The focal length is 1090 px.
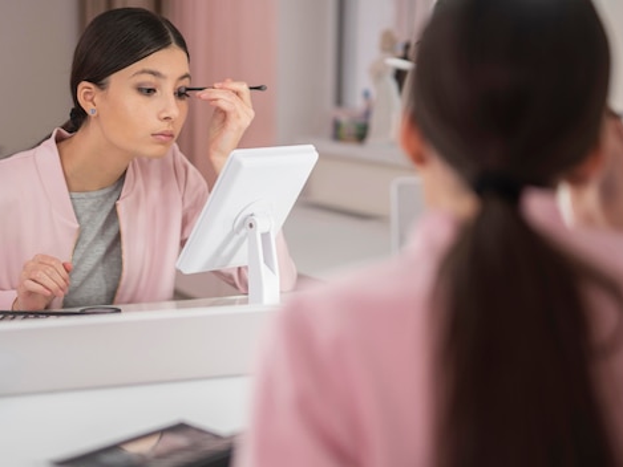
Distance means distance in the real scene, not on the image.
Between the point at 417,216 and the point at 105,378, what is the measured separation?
618mm

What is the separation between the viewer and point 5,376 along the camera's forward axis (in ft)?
4.48

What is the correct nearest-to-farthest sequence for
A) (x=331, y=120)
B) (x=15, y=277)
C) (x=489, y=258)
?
(x=489, y=258) → (x=15, y=277) → (x=331, y=120)

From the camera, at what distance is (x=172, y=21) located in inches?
64.5

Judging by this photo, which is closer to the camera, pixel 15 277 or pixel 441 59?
pixel 441 59

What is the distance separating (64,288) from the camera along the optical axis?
1.60 metres

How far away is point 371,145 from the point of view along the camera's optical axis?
239cm

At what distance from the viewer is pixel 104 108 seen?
162 cm

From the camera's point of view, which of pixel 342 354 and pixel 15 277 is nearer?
pixel 342 354

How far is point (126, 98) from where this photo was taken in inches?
63.5

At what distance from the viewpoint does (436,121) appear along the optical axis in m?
0.66

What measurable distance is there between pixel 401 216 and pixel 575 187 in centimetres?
106

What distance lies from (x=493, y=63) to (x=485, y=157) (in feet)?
0.18

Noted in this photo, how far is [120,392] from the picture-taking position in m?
1.40

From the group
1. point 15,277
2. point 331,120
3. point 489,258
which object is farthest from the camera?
point 331,120

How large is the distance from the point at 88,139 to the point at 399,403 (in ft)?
3.63

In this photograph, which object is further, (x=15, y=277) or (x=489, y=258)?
(x=15, y=277)

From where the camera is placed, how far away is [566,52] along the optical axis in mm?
658

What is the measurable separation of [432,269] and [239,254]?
0.95 meters

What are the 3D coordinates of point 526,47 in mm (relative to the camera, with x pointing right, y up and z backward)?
(128, 111, -646)

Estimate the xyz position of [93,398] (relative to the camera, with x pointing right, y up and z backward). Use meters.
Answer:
(-0.27, -0.21, -1.37)

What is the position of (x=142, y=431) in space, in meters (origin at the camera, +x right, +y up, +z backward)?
(-0.19, -0.23, -1.24)

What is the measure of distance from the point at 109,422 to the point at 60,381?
130mm
